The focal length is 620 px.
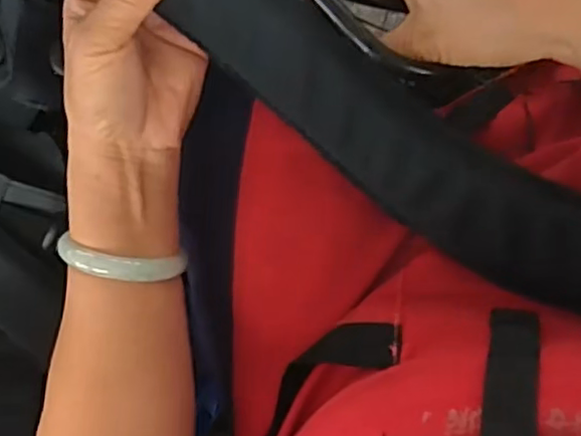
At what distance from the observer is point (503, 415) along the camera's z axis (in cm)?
26.9

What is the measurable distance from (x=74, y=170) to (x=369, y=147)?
0.155m

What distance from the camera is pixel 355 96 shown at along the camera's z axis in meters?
0.318

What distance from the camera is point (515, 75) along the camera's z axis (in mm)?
497

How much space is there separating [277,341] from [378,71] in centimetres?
17.0

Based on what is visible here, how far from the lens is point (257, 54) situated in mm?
325

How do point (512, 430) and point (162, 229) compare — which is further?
point (162, 229)

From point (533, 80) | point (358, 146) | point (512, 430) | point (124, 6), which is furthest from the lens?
point (533, 80)

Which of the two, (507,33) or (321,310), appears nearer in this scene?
(507,33)

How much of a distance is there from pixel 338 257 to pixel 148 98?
0.140 m

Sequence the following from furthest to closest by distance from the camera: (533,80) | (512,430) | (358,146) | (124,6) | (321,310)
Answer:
(533,80)
(321,310)
(358,146)
(124,6)
(512,430)

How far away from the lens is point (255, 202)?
0.381m

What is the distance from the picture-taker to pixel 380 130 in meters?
0.323

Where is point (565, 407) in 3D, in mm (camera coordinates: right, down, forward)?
(124, 85, 266)

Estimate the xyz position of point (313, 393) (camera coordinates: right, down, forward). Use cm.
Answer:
(1.4, 10.2, 35.7)

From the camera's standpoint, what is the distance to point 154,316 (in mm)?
350

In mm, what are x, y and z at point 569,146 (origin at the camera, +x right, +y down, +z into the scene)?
(191, -49, 406)

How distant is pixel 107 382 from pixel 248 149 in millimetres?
154

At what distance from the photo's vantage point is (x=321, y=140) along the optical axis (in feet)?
1.122

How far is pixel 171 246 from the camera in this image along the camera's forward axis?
36.1 cm

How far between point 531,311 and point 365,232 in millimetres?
108

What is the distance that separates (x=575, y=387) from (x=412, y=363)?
3.16 inches

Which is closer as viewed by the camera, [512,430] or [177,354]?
[512,430]
